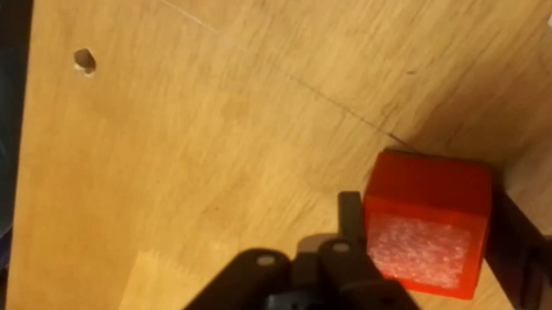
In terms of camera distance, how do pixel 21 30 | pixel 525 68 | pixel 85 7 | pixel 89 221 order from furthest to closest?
1. pixel 21 30
2. pixel 89 221
3. pixel 85 7
4. pixel 525 68

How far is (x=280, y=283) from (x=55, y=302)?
9.20 inches

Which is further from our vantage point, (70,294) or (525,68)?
(70,294)

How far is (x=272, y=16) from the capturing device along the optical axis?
0.526ft

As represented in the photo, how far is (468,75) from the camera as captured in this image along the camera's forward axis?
0.478 ft

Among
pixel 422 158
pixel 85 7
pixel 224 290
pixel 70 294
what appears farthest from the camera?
pixel 70 294

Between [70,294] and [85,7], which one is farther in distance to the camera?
[70,294]

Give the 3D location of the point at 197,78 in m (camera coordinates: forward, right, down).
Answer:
(0.184, -0.028, -0.028)

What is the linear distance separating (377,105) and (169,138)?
0.284 feet

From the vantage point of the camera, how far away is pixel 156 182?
22.0cm

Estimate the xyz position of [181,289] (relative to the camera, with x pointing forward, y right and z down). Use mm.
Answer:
(253, -47, 67)

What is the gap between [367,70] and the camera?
157 mm

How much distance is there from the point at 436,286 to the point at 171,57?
12.0cm

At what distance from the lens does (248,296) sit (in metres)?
0.105

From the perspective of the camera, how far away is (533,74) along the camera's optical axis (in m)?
0.138

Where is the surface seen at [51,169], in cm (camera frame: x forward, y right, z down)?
(24.0, -10.2, 0.7)

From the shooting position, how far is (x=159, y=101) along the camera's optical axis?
0.643ft

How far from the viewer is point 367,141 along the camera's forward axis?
170 mm

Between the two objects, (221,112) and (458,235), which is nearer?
(458,235)

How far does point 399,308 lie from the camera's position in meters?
0.092

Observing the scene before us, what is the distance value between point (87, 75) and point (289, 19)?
0.089m

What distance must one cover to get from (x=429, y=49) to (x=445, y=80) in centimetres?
1.1
